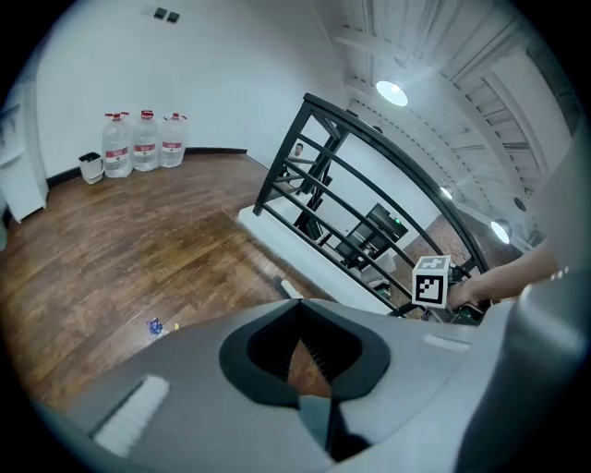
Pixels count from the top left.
Point (x=183, y=319) has a depth from the camera of 45.8 cm.
The z-distance from the camera to point (x=389, y=257) is 578.7 cm.
From the lens, point (x=319, y=279) is about 100.1 cm away.
distance from point (x=174, y=216) to point (x=232, y=239) is roughly 43.6 cm
Of the two, point (x=274, y=253) and point (x=366, y=209), the one nearest the camera is point (x=274, y=253).
